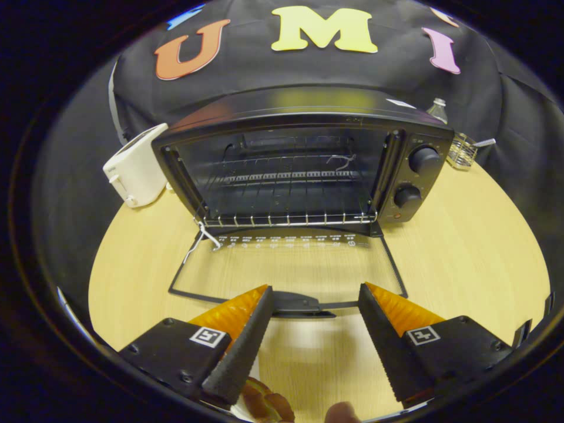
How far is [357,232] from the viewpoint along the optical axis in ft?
0.779

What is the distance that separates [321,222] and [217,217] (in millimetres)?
143

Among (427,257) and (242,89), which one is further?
(242,89)

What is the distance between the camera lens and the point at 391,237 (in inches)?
9.44

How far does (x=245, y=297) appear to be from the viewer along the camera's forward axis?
0.127 meters

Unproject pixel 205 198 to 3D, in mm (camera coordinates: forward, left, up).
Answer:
(252, 109, 21)

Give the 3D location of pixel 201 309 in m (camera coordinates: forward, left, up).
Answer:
(0.203, 0.116, -0.146)

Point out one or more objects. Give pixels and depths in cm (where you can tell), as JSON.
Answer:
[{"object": "small clear bottle", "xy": [437, 110]}, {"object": "pale wooden bench", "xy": [465, 252], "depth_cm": 18.5}, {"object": "wire holder", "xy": [462, 151]}, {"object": "dark handle", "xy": [297, 304]}]

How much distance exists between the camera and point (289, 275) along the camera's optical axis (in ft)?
0.744

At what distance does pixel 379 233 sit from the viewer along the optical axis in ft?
0.716

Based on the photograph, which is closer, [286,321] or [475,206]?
[286,321]

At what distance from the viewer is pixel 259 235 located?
0.278m

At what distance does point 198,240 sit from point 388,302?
0.873 feet

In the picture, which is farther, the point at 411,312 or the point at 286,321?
the point at 286,321

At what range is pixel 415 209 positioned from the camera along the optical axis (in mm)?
196

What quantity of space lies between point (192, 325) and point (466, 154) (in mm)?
654

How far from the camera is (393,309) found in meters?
0.086

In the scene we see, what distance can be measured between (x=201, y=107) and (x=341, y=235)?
0.644 m
